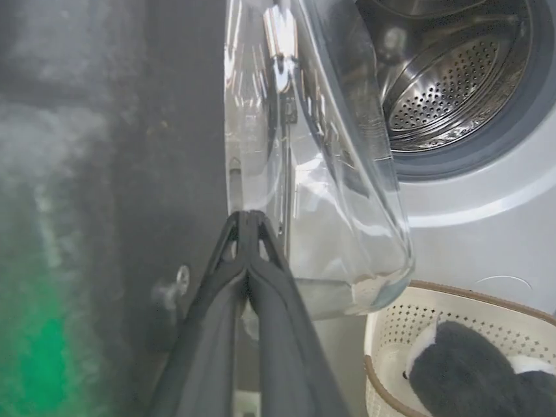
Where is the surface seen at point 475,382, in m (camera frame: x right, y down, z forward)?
(0.271, 0.239, 0.449)

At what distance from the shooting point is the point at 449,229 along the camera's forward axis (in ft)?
1.779

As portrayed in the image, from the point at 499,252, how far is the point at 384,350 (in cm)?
25.9

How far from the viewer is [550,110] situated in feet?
1.433

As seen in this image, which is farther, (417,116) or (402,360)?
(417,116)

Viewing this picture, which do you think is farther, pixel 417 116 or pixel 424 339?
pixel 417 116

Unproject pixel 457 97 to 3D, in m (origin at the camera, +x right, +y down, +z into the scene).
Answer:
(0.424, -0.264, 0.767)

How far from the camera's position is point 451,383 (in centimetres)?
45.8

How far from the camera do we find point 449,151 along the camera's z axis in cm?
51.2

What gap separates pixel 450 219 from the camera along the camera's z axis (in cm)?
53.9

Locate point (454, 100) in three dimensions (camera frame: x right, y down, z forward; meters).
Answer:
(0.420, -0.258, 0.774)

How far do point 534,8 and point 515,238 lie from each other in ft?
1.100

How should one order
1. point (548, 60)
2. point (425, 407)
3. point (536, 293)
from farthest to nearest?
point (536, 293), point (425, 407), point (548, 60)

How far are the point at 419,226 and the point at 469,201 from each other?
0.085 metres

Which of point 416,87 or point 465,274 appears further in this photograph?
point 416,87

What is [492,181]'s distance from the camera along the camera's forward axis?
504 millimetres

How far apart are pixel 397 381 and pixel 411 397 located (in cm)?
3.4

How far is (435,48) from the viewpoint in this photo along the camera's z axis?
731 mm

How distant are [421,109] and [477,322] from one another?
51.1 centimetres

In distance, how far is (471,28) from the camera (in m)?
0.692

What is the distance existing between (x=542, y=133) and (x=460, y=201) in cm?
14.2

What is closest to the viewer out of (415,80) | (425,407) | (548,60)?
(548,60)

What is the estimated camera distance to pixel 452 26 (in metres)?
0.701
